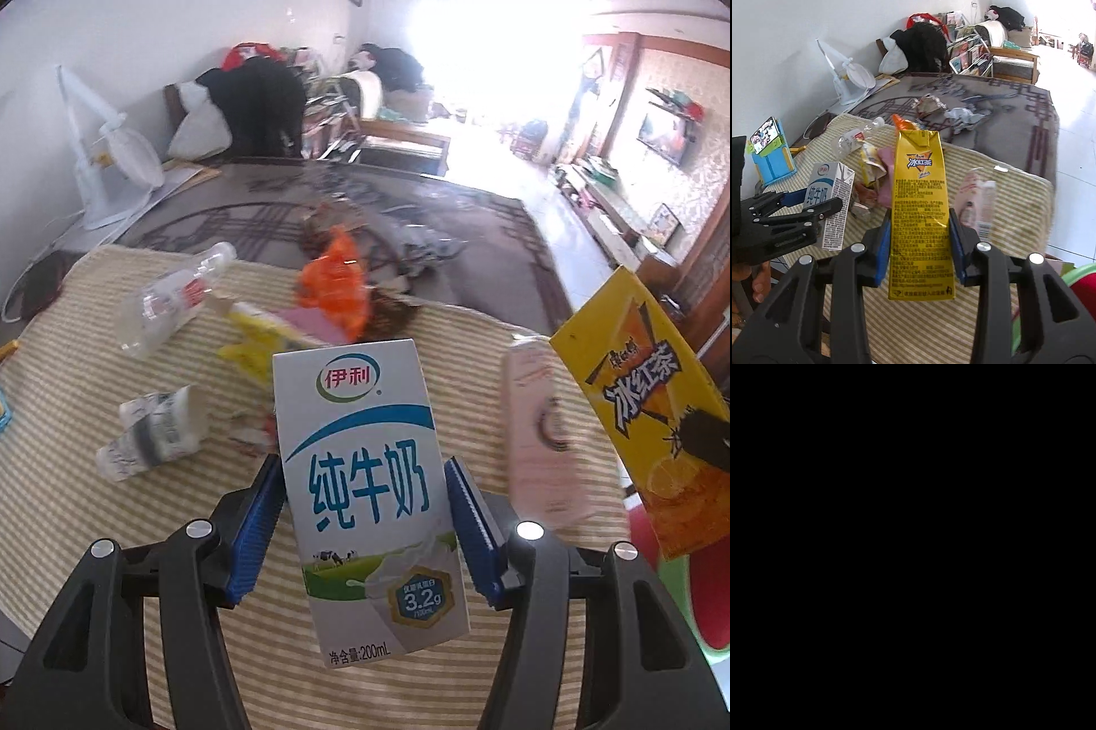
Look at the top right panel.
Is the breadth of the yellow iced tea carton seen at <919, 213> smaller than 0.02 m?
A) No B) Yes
A

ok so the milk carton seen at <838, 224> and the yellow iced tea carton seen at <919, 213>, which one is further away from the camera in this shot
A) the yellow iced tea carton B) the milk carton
B

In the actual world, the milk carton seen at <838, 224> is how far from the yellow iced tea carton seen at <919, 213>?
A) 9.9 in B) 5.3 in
B

